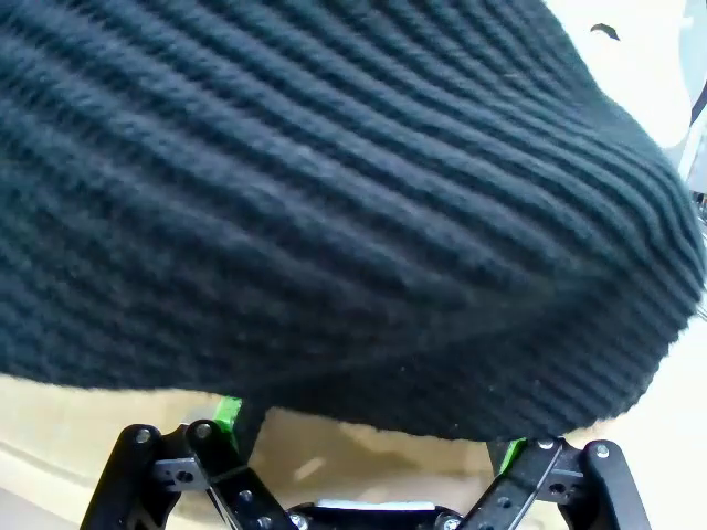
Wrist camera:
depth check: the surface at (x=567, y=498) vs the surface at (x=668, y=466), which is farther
The surface at (x=668, y=466).
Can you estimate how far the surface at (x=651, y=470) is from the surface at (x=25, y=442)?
Around 0.470 m.
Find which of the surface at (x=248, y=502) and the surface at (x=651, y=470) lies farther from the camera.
The surface at (x=651, y=470).
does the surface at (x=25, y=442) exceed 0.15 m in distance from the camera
Yep.
